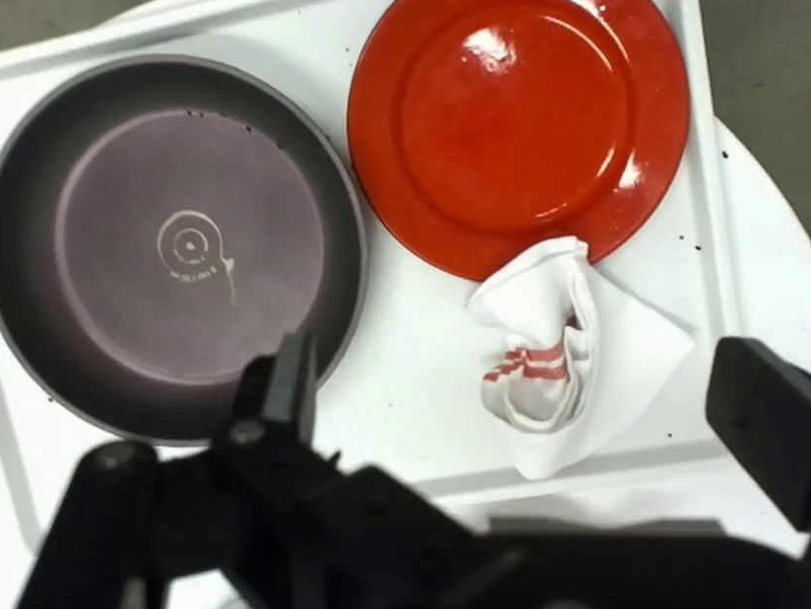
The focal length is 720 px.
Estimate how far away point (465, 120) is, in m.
0.562
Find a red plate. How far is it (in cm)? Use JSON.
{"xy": [519, 104], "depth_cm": 55.5}
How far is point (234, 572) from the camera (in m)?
0.118
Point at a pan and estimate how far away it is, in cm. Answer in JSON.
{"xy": [173, 228], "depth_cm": 60.7}
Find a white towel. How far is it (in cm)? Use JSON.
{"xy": [593, 348], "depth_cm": 52.2}
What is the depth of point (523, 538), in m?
0.096
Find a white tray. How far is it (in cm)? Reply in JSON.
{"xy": [401, 417], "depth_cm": 62.9}
